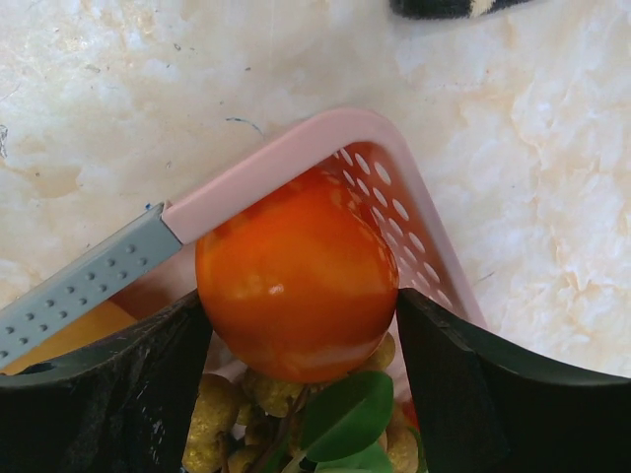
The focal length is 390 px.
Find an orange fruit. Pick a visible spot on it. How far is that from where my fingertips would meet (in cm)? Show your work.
Where the fingertips would meet: pixel (305, 292), depth ≈ 14.9 cm
Orange fruit: pixel (299, 275), depth ≈ 11.5 cm
Forward = object depth − fingertip depth = 11.5 − 14.9 = -3.4 cm
Right of the fingertips ≈ -0.1 cm
Down from the fingertips ≈ -1.0 cm
Distance = √(forward² + right² + down²) = √((-3.4)² + (-0.1)² + (-1.0)²) = 3.5 cm
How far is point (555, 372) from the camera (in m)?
0.07
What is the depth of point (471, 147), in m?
0.20
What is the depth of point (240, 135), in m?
0.17
